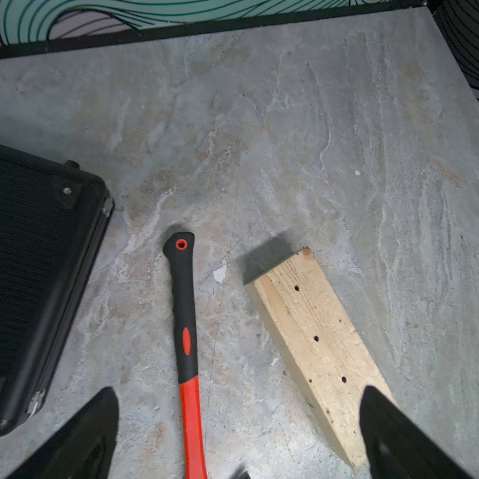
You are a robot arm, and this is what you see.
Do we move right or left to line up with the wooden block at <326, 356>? right
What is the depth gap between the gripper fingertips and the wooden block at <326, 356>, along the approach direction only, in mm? 139 mm
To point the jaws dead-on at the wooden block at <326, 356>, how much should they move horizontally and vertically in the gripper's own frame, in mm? right by 93 mm / down by 137 mm
